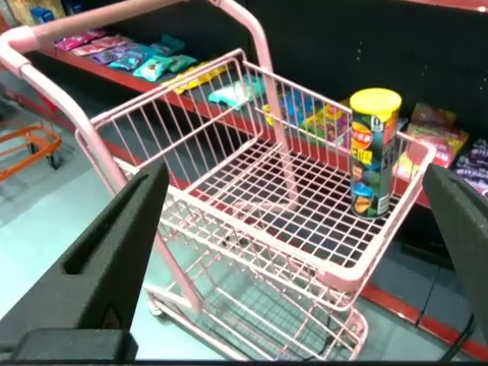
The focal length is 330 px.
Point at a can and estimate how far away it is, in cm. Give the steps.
Position in the image: (376, 102)
Opposite edges: (351, 153), (395, 153)
Size in the image = 395 - 351 = 44 px
Real size ~ 6.7 cm
Distance = focal length * real size / size in the image = 330 * 6.7 / 44 = 50.2 cm
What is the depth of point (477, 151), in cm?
83.8
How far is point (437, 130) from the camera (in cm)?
90.3
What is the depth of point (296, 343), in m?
0.999
